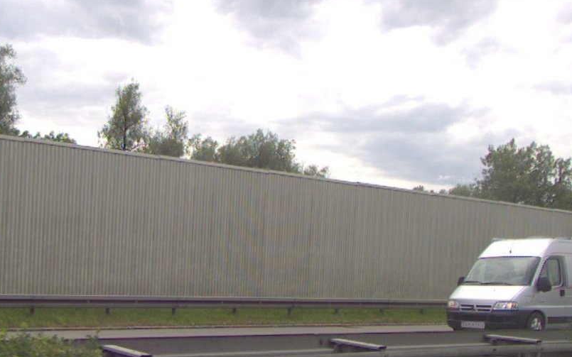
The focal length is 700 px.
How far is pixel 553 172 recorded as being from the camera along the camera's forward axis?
84360 millimetres

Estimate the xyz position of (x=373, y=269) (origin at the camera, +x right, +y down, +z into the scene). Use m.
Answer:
(3.00, 3.10, 25.52)

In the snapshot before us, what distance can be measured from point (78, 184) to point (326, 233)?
9268mm

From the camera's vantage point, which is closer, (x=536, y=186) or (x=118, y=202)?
(x=118, y=202)

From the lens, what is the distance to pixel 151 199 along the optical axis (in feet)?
63.9

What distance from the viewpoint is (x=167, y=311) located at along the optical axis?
17602mm

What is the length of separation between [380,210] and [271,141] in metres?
36.5

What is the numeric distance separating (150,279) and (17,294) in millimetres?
4919

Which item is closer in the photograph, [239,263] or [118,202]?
[118,202]

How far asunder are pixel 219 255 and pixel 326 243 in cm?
445

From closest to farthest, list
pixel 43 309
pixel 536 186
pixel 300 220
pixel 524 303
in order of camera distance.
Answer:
pixel 43 309 < pixel 524 303 < pixel 300 220 < pixel 536 186

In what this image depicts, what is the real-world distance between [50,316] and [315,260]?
34.8 ft

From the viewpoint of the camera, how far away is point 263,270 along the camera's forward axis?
874 inches

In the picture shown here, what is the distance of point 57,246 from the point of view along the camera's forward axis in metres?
17.5

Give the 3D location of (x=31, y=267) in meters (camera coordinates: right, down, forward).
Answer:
(-6.42, 2.09, 16.94)

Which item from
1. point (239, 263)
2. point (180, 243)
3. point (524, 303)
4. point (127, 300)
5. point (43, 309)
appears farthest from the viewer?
point (239, 263)

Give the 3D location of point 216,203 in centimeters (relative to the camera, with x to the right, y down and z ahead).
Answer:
(-207, 70, 2100)

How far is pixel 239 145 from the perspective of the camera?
6117 centimetres

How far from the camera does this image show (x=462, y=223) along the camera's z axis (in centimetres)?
2908

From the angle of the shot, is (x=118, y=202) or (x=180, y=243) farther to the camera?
(x=180, y=243)

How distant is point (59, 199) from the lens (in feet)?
57.7

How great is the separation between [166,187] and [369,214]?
27.7 ft

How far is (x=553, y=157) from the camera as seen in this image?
81580 millimetres
